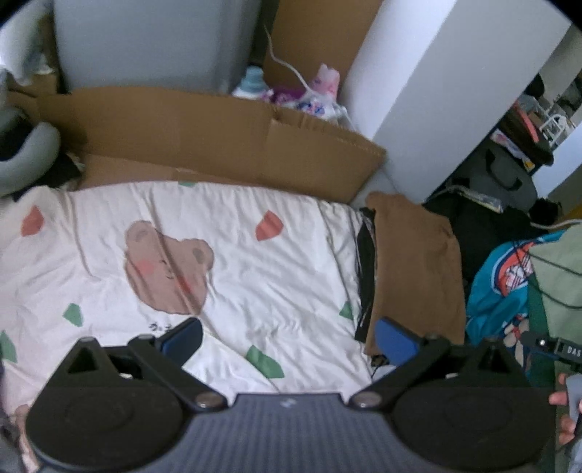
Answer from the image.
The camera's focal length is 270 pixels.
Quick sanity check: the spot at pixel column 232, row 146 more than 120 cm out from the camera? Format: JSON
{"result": false}

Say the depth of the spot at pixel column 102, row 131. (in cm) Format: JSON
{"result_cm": 48.9}

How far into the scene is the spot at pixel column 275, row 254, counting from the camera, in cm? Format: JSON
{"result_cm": 53.6}

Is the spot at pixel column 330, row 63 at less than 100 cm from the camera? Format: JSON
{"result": true}

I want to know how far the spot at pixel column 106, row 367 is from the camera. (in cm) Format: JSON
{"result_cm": 6.3}

